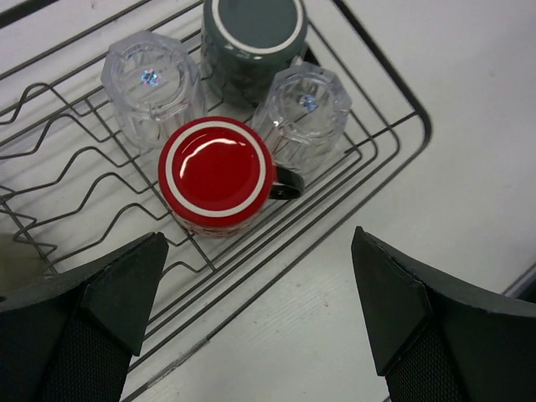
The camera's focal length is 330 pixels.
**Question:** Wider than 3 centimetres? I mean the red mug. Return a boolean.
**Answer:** true

